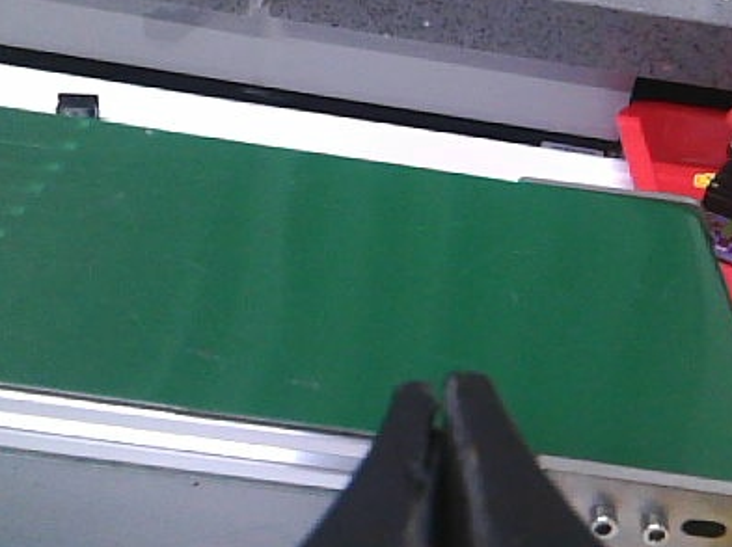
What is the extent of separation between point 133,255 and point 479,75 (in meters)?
0.294

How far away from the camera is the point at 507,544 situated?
78mm

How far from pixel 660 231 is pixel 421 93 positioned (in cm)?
23.6

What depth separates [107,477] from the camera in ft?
0.863

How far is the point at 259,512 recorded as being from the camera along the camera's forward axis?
0.266 metres

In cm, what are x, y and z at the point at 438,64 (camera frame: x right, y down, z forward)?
(4.3, -12.4, 53.4)

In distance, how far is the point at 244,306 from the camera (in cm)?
28.8

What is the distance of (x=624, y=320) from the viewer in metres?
0.300

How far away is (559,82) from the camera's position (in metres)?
0.528

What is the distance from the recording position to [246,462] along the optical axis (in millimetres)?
254

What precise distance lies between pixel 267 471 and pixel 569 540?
0.607 feet

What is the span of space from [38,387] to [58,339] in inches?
0.74

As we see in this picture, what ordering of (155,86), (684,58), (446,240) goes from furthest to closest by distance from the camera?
(155,86)
(684,58)
(446,240)

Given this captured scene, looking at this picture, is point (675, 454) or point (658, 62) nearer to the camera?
point (675, 454)

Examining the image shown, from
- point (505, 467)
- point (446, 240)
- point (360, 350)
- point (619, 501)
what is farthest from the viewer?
point (446, 240)

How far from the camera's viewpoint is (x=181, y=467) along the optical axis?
0.847ft

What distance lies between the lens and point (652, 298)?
311 mm

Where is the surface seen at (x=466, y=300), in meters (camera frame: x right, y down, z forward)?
(0.033, 0.009, 0.300)

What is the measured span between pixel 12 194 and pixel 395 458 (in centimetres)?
26.8

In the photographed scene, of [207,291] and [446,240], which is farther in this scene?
[446,240]

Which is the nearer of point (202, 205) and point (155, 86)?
point (202, 205)

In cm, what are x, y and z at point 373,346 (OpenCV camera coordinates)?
(0.2, 2.2, 27.8)

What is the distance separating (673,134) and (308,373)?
344mm
